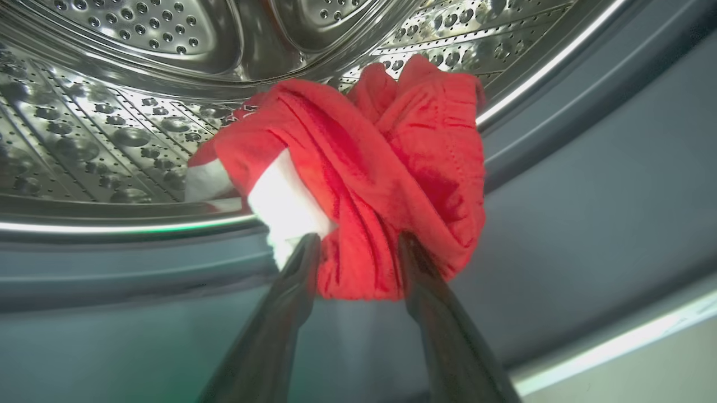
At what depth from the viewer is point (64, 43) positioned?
226 mm

